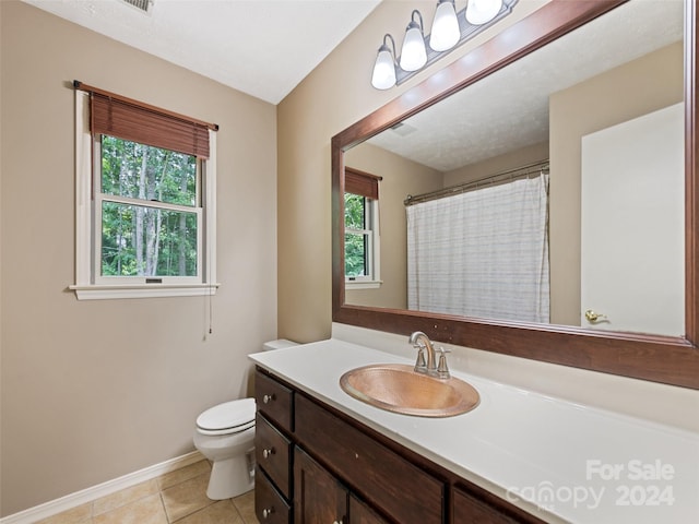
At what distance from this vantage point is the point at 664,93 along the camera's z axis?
76cm

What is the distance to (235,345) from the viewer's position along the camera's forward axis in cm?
225

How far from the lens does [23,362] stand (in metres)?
1.54

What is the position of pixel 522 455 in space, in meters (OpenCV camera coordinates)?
(0.36, 0.40, 0.62)

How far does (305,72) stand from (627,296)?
86.3 inches

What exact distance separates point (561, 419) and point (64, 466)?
238 centimetres

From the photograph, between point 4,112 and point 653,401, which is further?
point 4,112

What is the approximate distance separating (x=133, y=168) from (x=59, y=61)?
61cm

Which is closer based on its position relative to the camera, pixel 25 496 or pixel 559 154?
pixel 559 154

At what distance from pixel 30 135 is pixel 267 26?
1.39 meters

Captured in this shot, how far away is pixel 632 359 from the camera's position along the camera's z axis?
770mm

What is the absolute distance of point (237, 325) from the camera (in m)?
2.27

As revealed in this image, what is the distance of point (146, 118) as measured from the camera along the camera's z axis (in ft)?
6.23

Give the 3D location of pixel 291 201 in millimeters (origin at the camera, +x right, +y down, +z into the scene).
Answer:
(-452, -469, 2324)

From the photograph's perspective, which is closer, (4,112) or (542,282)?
(542,282)

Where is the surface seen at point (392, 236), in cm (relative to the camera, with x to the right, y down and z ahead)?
(22, -13, 152)

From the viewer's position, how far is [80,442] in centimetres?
169

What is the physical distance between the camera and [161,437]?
6.38 ft

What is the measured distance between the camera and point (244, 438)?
1.70m

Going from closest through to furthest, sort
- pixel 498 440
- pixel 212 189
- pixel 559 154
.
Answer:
1. pixel 498 440
2. pixel 559 154
3. pixel 212 189

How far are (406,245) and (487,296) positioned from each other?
46 cm

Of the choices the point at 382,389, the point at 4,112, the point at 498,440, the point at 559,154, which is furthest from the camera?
the point at 4,112

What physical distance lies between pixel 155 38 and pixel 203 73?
34 centimetres
